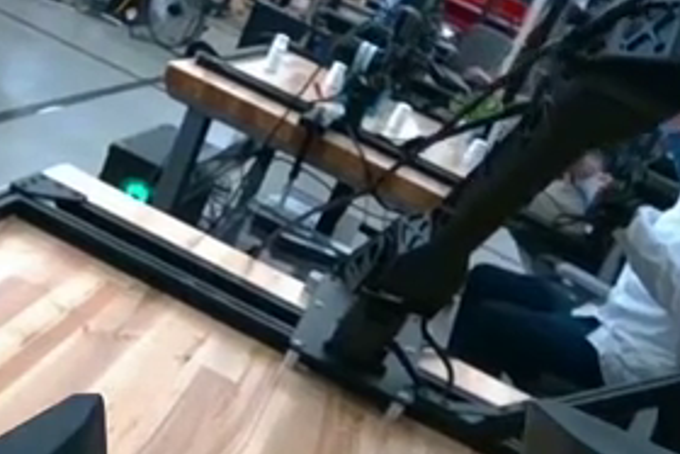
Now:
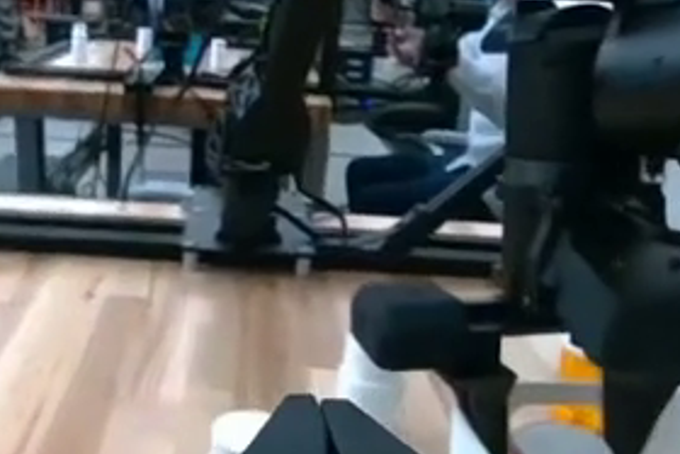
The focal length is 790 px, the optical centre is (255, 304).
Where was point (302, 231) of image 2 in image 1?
[406, 372]
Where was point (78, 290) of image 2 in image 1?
[178, 346]
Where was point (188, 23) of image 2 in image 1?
[384, 81]
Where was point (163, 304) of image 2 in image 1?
[250, 397]
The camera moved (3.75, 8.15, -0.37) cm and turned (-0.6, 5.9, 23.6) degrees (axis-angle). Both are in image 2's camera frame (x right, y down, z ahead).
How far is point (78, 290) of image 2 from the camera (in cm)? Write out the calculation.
Same point in image 1: (178, 346)
Lens distortion: small
Without the rotation = (178, 346) rotated by (0.6, -5.9, -23.6) degrees = (119, 383)
Shift in y = 383 - 290 = 93 px
Pixels from centre = 383 - 304 = 79 px
Depth = (focal length * move down - pixels from centre * move ahead) / shift = (790 * 8.15 - 79 * (-0.37)) / 93 = (6438.5 - (-29.23)) / 93 = 6467.73 / 93 = 69.5 cm
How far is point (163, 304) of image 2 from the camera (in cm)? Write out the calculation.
Same point in image 1: (250, 397)
Lens distortion: small
Without the rotation = (250, 397) rotated by (0.6, -5.9, -23.6) degrees = (207, 400)
Shift in y = 400 - 304 = 96 px
Pixels from centre = 400 - 304 = 96 px
Depth = (focal length * move down - pixels from centre * move ahead) / shift = (790 * 8.15 - 96 * (-0.37)) / 96 = (6438.5 - (-35.52)) / 96 = 6474.02 / 96 = 67.4 cm
